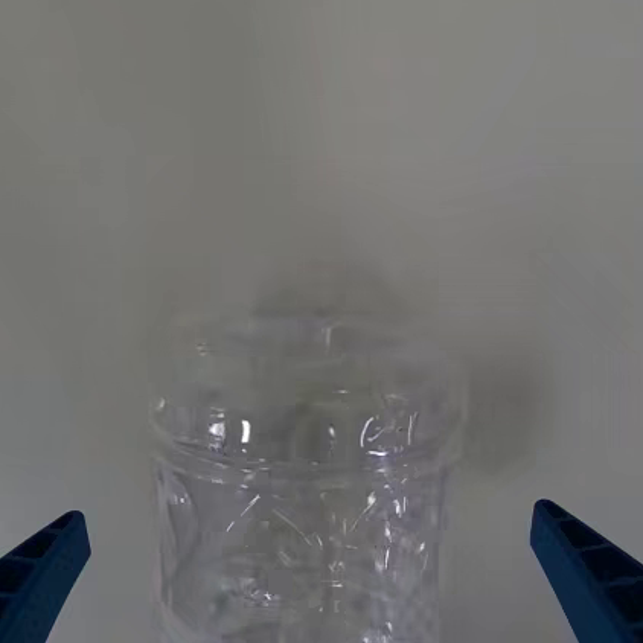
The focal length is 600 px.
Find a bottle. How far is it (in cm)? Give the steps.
Position in the image: (300, 505)
Endpoints: (159, 574), (438, 574)
Span in pixels = 438 - 159 = 279 px
Physical span ≈ 7.3 cm
Distance from the camera = focal length * physical span / span in pixels = 600 * 7.3 / 279 = 15.7 cm
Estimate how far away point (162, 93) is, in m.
0.138
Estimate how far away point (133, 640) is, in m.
0.158
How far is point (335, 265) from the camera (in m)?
0.146
